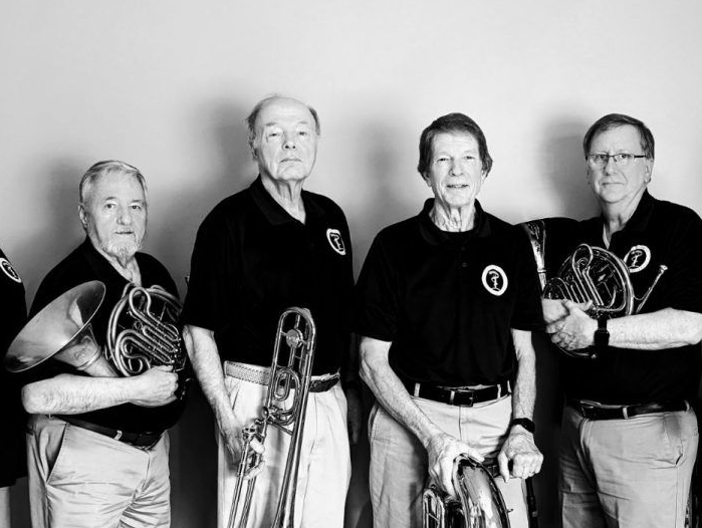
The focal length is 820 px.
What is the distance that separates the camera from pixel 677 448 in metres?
2.60

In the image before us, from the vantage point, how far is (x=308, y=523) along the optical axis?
8.78 feet

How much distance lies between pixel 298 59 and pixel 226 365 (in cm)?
131

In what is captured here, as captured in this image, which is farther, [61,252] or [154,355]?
[61,252]

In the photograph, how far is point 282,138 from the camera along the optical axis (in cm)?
274

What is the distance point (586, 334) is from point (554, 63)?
123cm

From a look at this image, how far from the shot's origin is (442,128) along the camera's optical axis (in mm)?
2634

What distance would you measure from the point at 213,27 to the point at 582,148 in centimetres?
153

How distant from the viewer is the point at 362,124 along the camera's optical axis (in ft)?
10.9

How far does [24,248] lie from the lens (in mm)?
3391

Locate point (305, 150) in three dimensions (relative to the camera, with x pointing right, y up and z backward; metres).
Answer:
(-0.14, 0.37, -2.76)

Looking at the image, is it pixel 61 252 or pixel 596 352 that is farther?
pixel 61 252

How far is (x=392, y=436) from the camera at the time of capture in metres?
2.66

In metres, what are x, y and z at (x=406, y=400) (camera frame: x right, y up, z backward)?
(0.18, -0.43, -2.57)

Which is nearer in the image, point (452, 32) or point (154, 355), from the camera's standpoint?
point (154, 355)

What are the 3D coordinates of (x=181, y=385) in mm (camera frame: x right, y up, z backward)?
(-561, -409, -2751)

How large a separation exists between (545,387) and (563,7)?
1.52 metres

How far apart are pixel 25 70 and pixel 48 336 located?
1419 millimetres

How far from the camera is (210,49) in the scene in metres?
3.36

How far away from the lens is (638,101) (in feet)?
10.7

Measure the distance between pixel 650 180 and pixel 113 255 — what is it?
1.98 m
